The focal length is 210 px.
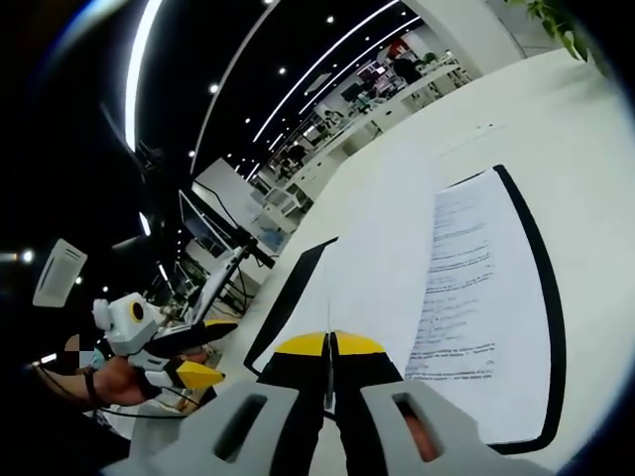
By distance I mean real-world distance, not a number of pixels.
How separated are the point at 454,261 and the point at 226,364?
0.528 meters

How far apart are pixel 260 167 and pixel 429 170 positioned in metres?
5.985

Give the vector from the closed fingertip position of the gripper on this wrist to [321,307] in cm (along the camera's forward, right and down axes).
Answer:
(18.1, -0.9, 3.6)

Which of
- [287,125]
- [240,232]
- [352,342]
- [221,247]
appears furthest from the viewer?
[287,125]

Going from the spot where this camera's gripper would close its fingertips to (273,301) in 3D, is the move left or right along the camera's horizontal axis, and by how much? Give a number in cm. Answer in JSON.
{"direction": "left", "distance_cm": 12.7}

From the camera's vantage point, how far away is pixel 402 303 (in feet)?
0.650

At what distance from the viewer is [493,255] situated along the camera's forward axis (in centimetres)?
14.6

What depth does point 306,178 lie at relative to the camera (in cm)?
283.4

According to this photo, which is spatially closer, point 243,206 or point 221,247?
point 221,247

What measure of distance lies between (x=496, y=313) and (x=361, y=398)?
133 mm

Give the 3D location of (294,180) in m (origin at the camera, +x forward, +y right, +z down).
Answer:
(3.061, -0.468, -0.938)

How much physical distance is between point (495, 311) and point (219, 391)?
533mm

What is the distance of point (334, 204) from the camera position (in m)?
0.657

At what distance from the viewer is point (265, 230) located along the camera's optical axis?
4.194m

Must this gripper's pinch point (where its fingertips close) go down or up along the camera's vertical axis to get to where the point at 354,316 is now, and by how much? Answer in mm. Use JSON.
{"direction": "down", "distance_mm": 27}

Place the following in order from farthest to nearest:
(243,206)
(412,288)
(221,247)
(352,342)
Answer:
(243,206) → (221,247) → (412,288) → (352,342)

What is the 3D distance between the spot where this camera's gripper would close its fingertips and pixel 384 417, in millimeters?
86

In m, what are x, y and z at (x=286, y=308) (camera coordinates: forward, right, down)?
(0.400, -0.078, 0.132)

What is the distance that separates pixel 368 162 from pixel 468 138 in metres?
0.441

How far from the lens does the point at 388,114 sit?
1.873 m

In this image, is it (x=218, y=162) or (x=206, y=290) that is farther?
(x=218, y=162)

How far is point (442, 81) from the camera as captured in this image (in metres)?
2.942

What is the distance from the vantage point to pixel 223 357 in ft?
1.525

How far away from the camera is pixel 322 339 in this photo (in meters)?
0.098

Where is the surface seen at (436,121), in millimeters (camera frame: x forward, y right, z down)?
(511, 348, -381)

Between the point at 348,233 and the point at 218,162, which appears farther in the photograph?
the point at 218,162
